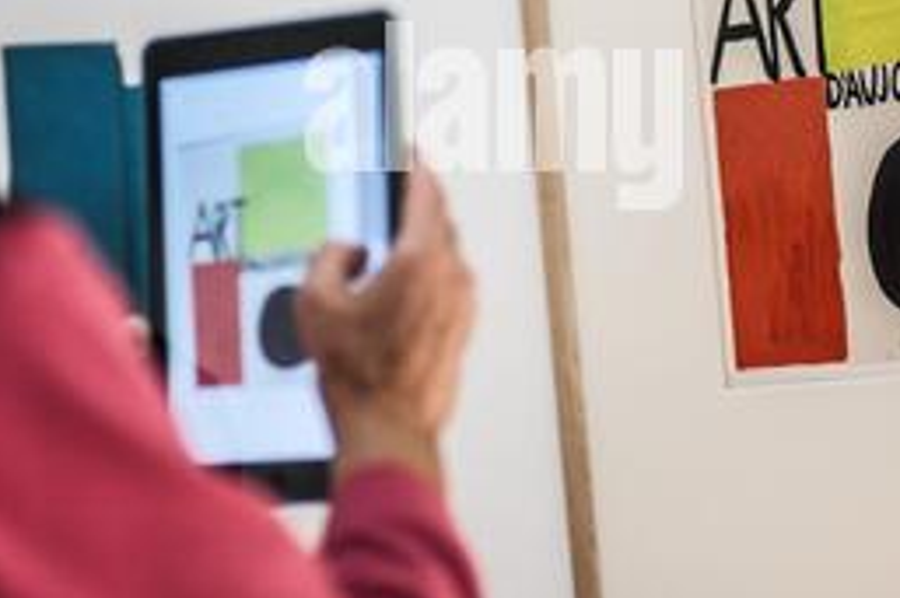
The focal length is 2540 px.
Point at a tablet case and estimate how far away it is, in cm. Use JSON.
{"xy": [82, 148], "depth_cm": 140.9}
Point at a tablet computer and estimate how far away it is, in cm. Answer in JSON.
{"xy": [260, 225], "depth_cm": 129.0}
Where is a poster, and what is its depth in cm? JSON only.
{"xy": [866, 92], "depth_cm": 131.8}
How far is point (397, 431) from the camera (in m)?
0.98
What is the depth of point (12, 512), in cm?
81.8
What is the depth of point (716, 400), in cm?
136.1
